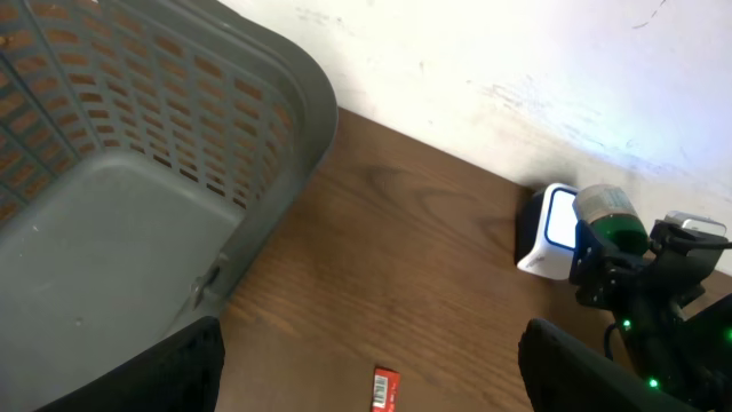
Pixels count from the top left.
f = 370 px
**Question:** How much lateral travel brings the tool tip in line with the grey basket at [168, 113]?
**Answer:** Left: 20.6 centimeters.

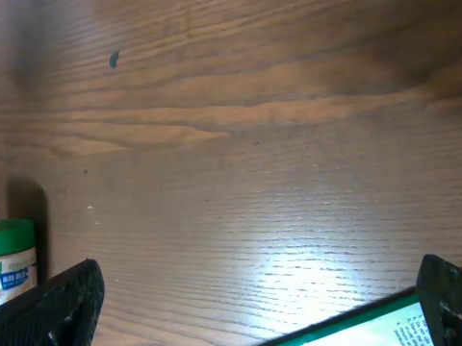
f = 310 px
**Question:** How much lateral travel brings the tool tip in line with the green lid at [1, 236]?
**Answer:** Left: 24.1 centimeters.

